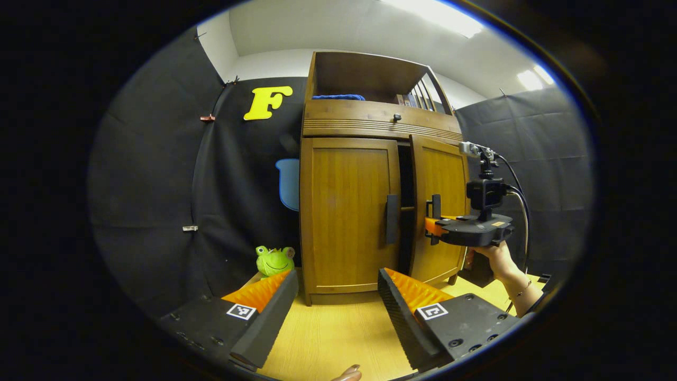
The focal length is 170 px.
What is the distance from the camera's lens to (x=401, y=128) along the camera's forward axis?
0.468m

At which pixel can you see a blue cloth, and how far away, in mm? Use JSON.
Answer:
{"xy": [344, 97], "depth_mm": 521}

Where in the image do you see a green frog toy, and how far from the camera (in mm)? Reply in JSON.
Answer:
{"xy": [273, 260], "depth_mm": 522}

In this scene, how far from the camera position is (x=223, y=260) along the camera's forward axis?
760 millimetres

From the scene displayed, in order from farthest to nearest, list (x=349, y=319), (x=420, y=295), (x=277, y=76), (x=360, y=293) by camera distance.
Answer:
(x=277, y=76)
(x=360, y=293)
(x=349, y=319)
(x=420, y=295)

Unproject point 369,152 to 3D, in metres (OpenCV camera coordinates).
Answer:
(0.093, -0.128, 0.459)

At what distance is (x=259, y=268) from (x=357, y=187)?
467 millimetres

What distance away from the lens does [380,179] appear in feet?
1.507

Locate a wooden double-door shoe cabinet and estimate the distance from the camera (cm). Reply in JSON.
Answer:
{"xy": [349, 159], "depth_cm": 45.8}

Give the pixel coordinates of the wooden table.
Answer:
(334, 339)

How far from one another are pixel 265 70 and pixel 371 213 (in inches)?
59.39

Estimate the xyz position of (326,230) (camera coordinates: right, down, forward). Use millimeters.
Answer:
(-27, 119, 450)

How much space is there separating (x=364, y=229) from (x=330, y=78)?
2.978 feet

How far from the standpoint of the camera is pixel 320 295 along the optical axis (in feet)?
1.685

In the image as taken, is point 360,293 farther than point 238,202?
No

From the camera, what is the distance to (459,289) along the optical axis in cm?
43.5

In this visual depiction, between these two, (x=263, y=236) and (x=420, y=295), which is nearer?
(x=420, y=295)

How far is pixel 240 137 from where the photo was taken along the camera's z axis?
83.0 cm

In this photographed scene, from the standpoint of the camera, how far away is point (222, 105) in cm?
80.9

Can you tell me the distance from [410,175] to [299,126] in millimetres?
718

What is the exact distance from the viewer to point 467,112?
1012 millimetres
